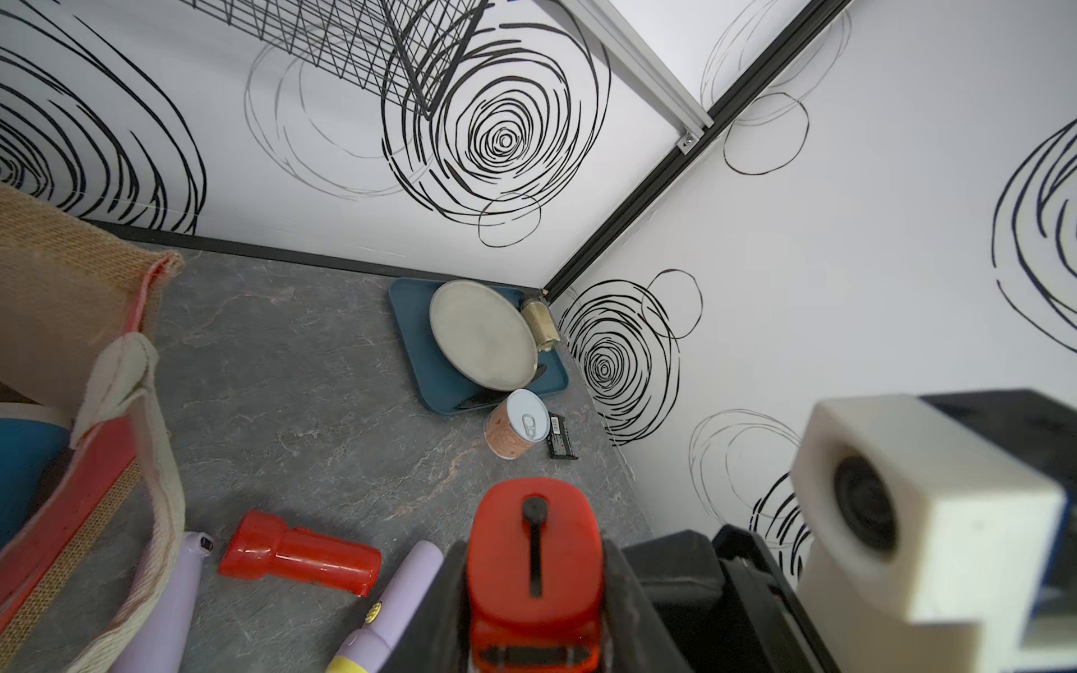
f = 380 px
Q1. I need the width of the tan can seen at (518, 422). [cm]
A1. About 9.5 cm across.

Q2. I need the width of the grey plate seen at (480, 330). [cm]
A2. About 20.2 cm across.

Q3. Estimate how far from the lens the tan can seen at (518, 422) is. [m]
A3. Maybe 0.510 m.

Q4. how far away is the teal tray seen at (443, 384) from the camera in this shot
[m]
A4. Approximately 0.535 m.

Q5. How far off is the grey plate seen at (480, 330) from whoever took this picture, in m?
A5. 0.627 m.

